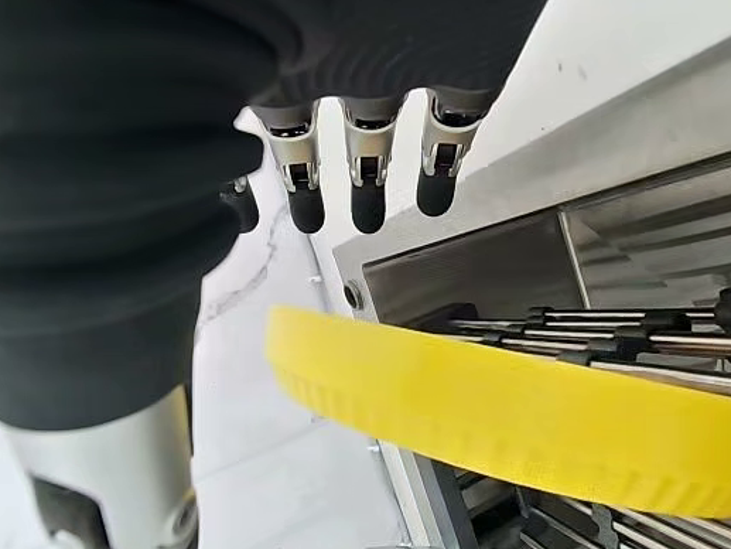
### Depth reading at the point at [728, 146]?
0.138 meters

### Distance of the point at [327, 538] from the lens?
0.491 meters

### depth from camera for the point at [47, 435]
0.062 meters

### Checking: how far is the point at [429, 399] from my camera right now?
0.112 meters

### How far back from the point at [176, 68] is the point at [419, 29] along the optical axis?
0.026 meters

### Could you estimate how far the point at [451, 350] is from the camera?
0.109 meters

